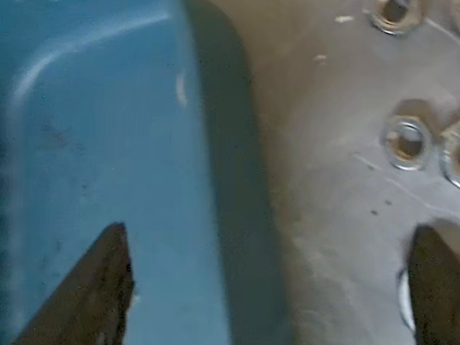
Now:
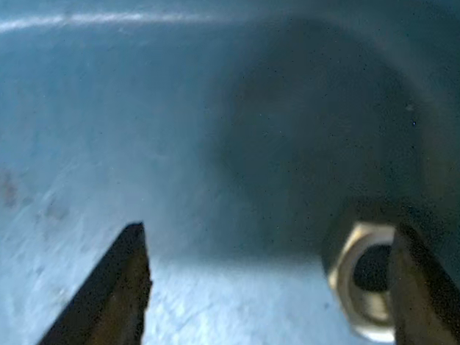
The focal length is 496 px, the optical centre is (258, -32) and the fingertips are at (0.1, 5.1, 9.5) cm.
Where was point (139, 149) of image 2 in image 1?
[112, 106]
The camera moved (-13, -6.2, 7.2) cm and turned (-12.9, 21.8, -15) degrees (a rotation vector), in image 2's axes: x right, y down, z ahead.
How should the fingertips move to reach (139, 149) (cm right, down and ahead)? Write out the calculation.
Match in image 1: (112, 106)
Lens distortion: small
Without the rotation = (112, 106) rotated by (12.9, -21.8, 15) degrees = (-146, -70)
Disparity in x = -146 - 139 = -285 px
Pixels from centre = -146 - 258 = -404 px
Depth = (focal length · move right - pixels from centre · move ahead) / disparity = (496 · (-13) - (-404) · 7.2) / (-285) = (-6448 - (-2908.8)) / (-285) = -3539.2 / (-285) = 12.4 cm
Right of the camera ≈ -3.0 cm
Down from the camera ≈ 4.2 cm
From the fingertips = (right, down, depth) - fingertips = (-3.0, 4.2, 12.4) - (0.1, 5.1, 9.5) = (-3.1, -0.9, 2.9) cm
If I closed now, would that point be between the fingertips? no
